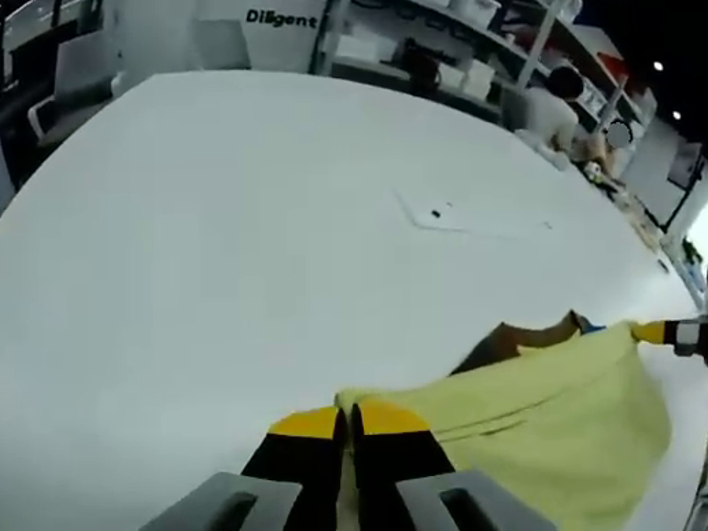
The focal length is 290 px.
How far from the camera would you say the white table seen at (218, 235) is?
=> 18.9 centimeters.
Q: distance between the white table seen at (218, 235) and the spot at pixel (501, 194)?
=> 37.7 centimeters.
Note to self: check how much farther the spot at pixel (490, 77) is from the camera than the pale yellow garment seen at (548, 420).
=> 161.6 centimeters.
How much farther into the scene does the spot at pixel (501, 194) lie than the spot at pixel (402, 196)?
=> 9.6 centimeters.
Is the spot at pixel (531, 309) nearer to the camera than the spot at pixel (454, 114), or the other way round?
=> The spot at pixel (531, 309).
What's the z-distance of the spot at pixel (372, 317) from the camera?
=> 17.6 centimeters.
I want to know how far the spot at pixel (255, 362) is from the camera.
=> 13.7 centimeters.
